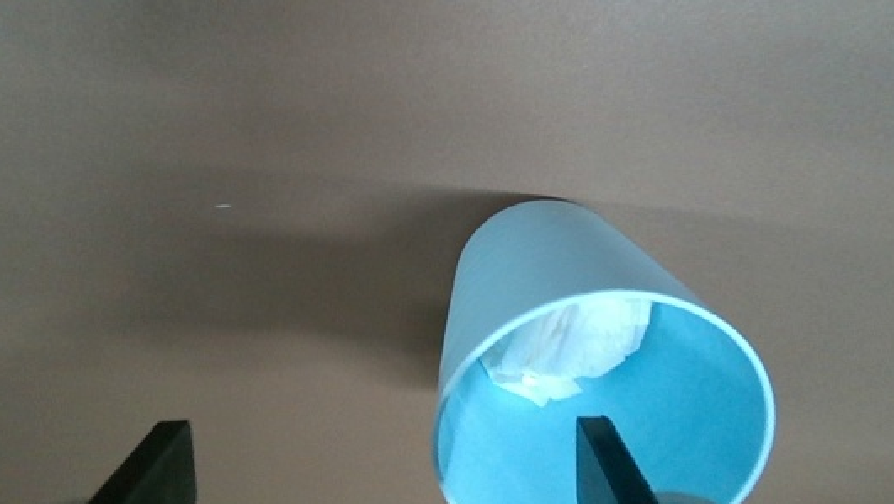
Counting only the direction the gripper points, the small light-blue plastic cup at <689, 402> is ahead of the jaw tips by 0.3 inches.
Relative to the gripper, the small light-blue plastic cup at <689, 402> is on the right.
